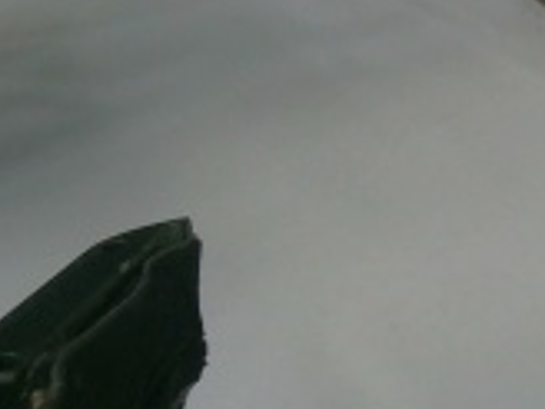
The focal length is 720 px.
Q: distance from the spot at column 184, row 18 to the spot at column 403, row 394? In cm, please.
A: 27.7 cm.
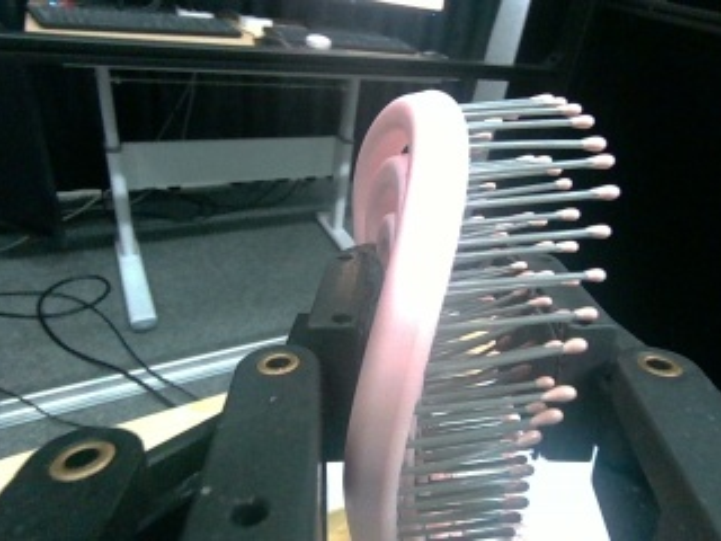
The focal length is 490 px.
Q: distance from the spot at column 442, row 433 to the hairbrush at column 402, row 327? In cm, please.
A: 2.9 cm.
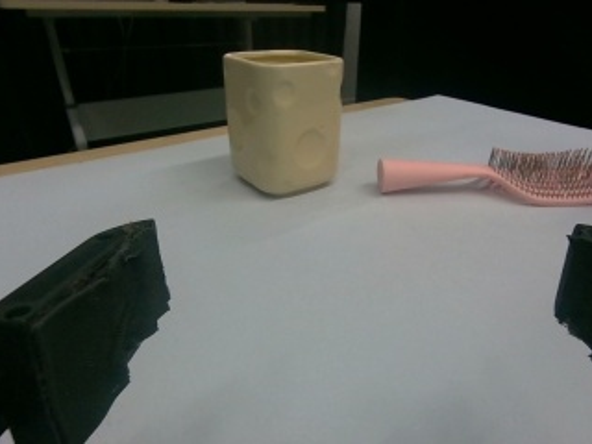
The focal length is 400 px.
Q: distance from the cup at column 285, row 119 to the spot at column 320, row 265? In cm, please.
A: 12.2 cm.
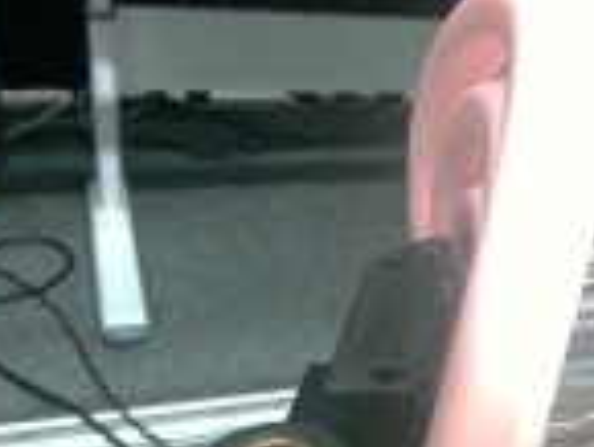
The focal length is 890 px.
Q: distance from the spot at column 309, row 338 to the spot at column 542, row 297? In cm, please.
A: 143.2 cm.
